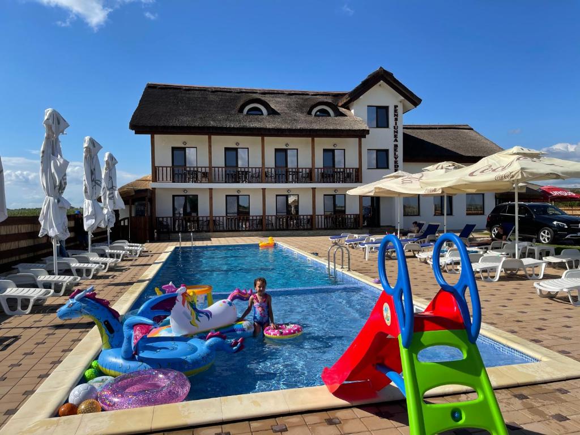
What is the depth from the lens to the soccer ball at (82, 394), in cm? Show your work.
Opposite edges: (67, 401), (96, 389)
Actual size parallel to the image plane ≈ 27.9 cm
Size in the image = √((96 − 67)² + (401 − 389)²) = 31 px
Focal length ≈ 390 px
Depth = focal length × actual size ÷ size in the image = 390 × 27.9 ÷ 31 = 351.0 cm
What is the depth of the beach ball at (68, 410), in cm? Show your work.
Opposite edges: (57, 410), (77, 408)
Actual size parallel to the image plane ≈ 17.1 cm
Size in the image = √((77 − 57)² + (410 − 408)²) = 20 px
Depth = focal length × actual size ÷ size in the image = 390 × 17.1 ÷ 20 = 333.5 cm
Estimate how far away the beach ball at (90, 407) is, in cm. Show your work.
Opposite edges: (77, 410), (101, 407)
Actual size parallel to the image plane ≈ 21.1 cm
Size in the image = √((101 − 77)² + (410 − 407)²) = 24 px
Depth = focal length × actual size ÷ size in the image = 390 × 21.1 ÷ 24 = 342.9 cm
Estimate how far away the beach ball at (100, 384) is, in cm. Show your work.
Opposite edges: (96, 390), (112, 376)
Actual size parallel to the image plane ≈ 21.2 cm
Size in the image = √((112 − 96)² + (390 − 376)²) = 21 px
Depth = focal length × actual size ÷ size in the image = 390 × 21.2 ÷ 21 = 393.7 cm
